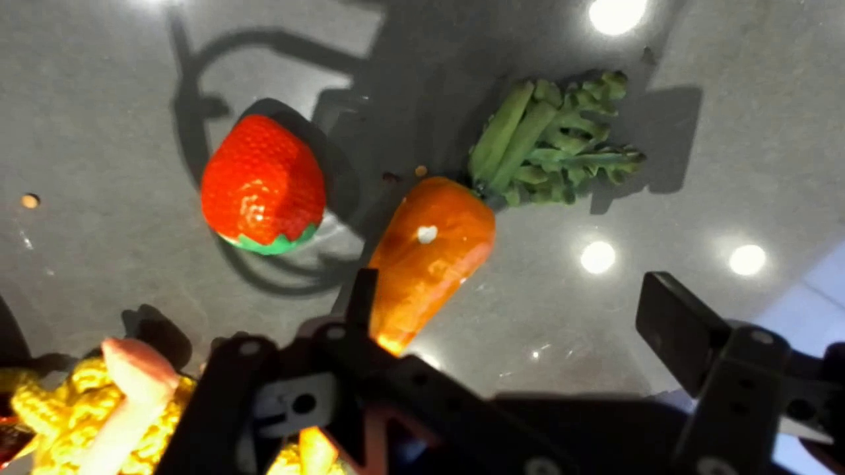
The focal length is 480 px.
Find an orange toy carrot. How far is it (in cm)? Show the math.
Position in the image: (436, 244)
Edges: (385, 232), (453, 293)
Apparent span = √((453 − 385)² + (293 − 232)²) = 91 px
True span ≈ 3.6 cm
Depth = focal length × true span / apparent span = 480 × 3.6 / 91 = 19.0 cm
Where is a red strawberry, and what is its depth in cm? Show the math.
Position in the image: (264, 178)
Edges: (215, 154), (316, 230)
Apparent span = √((316 − 215)² + (230 − 154)²) = 126 px
True span ≈ 4.5 cm
Depth = focal length × true span / apparent span = 480 × 4.5 / 126 = 17.1 cm
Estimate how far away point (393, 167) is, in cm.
20.9
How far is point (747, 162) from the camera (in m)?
0.22
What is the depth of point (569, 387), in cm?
26.6
